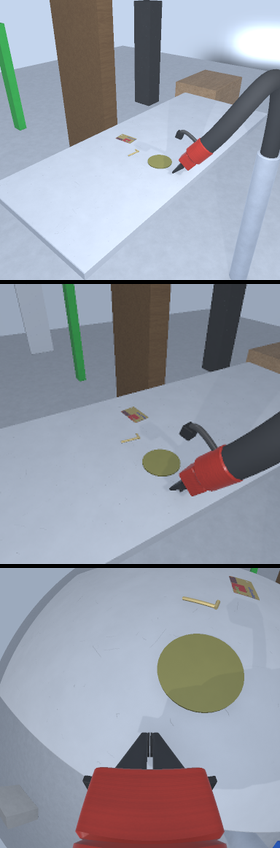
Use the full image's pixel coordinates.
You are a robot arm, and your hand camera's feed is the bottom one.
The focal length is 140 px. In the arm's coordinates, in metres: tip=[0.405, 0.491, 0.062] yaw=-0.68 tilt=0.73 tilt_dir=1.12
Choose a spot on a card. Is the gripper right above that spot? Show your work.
Card: pixel (243, 588)
Going straight down, the gripper lands at: (150, 734)
Error right in the image ≈ 0.184 m
Error up in the image ≈ 0.262 m
Image right, in the arm's axes = (cos(yaw), sin(yaw)) = (cos(-0.68), sin(-0.68)) = (0.778, -0.629)
Image up, in the arm's axes = (-sin(yaw), cos(yaw)) = (0.629, 0.778)
Move = error right · image right + error up · image up = 0.184 · (0.778, -0.629) + 0.262 · (0.629, 0.778) = (0.308, 0.088) m
New position = tip + move = (0.405, 0.491) + (0.308, 0.088) = (0.713, 0.579) m
Distance to move = √(0.308² + 0.088²) = 0.320 m
Lined up (within 0.02 m)? 0.320 ≥ 0.02, so no
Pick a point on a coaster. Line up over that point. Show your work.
Coaster: pixel (200, 673)
Going straight down, the gripper lands at: (150, 734)
Error right in the image ≈ 0.054 m
Error up in the image ≈ 0.060 m
Image right, in the arm's axes = (cos(yaw), sin(yaw)) = (cos(-0.68), sin(-0.68)) = (0.778, -0.629)
Image up, in the arm's axes = (-sin(yaw), cos(yaw)) = (0.629, 0.778)
Move = error right · image right + error up · image up = 0.054 · (0.778, -0.629) + 0.060 · (0.629, 0.778) = (0.080, 0.013) m
New position = tip + move = (0.405, 0.491) + (0.080, 0.013) = (0.485, 0.504) m
Distance to move = √(0.080² + 0.013²) = 0.081 m
Lined up already (within 0.02 m)? 0.081 ≥ 0.02, so no
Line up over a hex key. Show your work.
Hex key: pixel (203, 603)
Going straight down, the gripper lands at: (150, 734)
Error right in the image ≈ 0.079 m
Error up in the image ≈ 0.184 m
Image right, in the arm's axes = (cos(yaw), sin(yaw)) = (cos(-0.68), sin(-0.68)) = (0.778, -0.629)
Image up, in the arm's axes = (-sin(yaw), cos(yaw)) = (0.629, 0.778)
Move = error right · image right + error up · image up = 0.079 · (0.778, -0.629) + 0.184 · (0.629, 0.778) = (0.177, 0.093) m
New position = tip + move = (0.405, 0.491) + (0.177, 0.093) = (0.582, 0.584) m
Distance to move = √(0.177² + 0.093²) = 0.200 m
Lined up already (within 0.02 m)? 0.200 ≥ 0.02, so no
